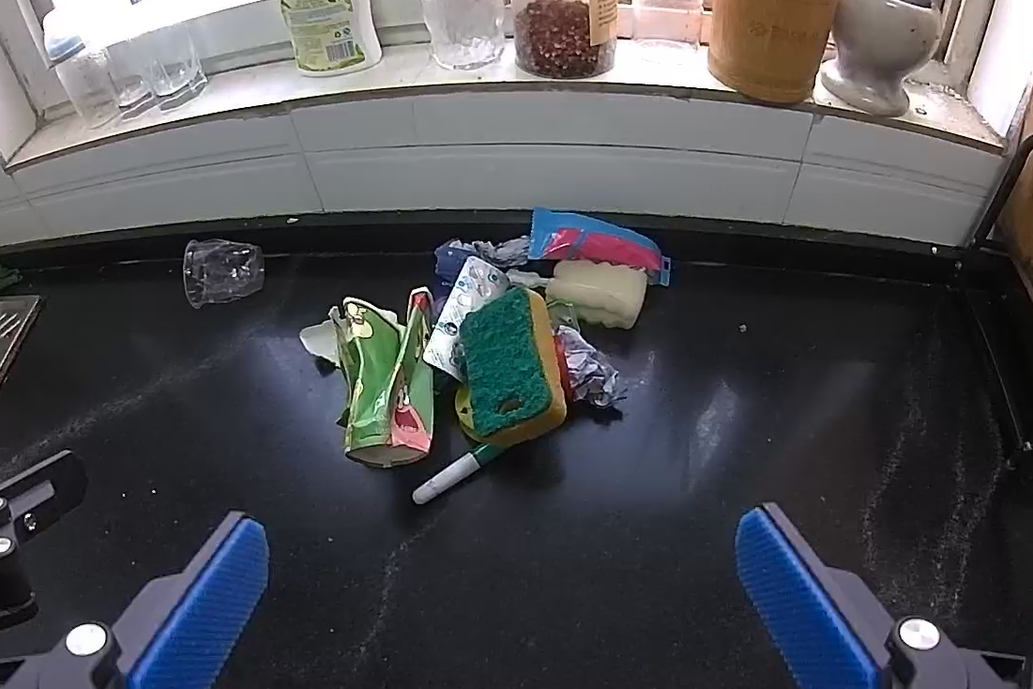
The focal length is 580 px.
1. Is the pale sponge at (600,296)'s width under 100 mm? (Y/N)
Y
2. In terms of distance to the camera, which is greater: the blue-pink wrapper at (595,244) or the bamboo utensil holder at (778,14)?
blue-pink wrapper
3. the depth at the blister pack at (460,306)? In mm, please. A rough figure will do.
450
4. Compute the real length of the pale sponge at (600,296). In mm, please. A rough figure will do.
83
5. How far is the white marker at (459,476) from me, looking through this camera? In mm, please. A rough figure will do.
405
